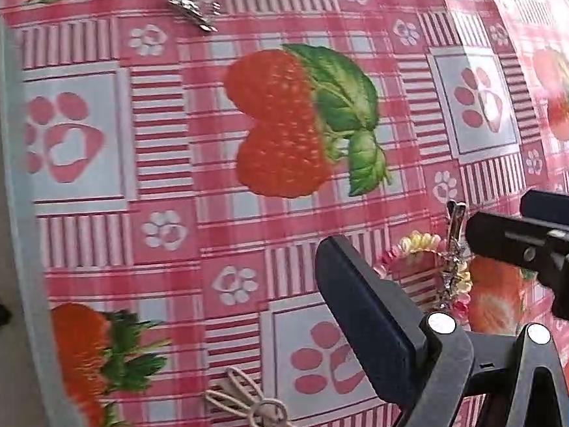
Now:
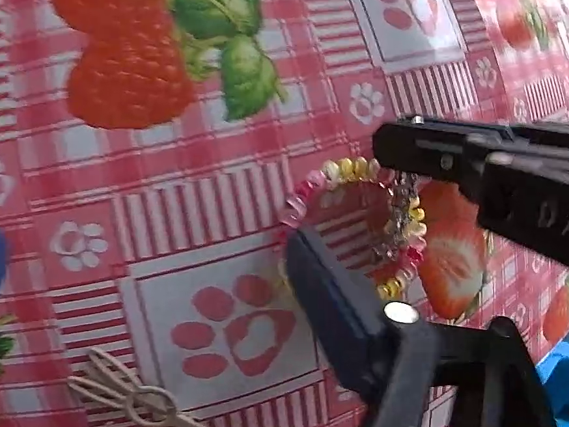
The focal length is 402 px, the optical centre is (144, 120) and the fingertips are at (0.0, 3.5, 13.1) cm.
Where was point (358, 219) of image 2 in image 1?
[429, 276]
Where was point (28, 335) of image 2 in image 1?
[180, 355]
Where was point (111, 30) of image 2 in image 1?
[271, 117]
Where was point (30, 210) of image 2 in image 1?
[200, 255]
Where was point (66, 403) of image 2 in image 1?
[197, 413]
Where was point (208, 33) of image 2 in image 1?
[341, 126]
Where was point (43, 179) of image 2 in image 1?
[213, 231]
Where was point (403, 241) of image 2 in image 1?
[454, 296]
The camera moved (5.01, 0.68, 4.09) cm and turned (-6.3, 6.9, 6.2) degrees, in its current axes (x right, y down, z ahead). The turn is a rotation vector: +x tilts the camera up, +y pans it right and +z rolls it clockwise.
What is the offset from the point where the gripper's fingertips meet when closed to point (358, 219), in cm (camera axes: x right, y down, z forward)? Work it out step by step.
In image 1: (429, 276)
Lens distortion: too large to triangulate
Depth by eye ≈ 14.5 cm
Right of the camera ≈ 8.8 cm
Down from the camera ≈ 4.1 cm
From the fingertips = (right, down, depth) - fingertips = (8.8, 4.1, 14.5) - (0.0, 3.5, 13.1) = (8.8, 0.6, 1.4) cm
Would closing now pinch that exact spot? no
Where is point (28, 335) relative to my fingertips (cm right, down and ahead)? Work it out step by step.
In image 1: (180, 355)
Lens distortion: too large to triangulate
Depth by eye ≈ 13.0 cm
Right of the camera ≈ -4.3 cm
Down from the camera ≈ 8.0 cm
From the fingertips = (right, down, depth) - fingertips = (-4.3, 8.0, 13.0) - (0.0, 3.5, 13.1) = (-4.3, 4.5, -0.1) cm
Would closing now pinch that exact spot? no
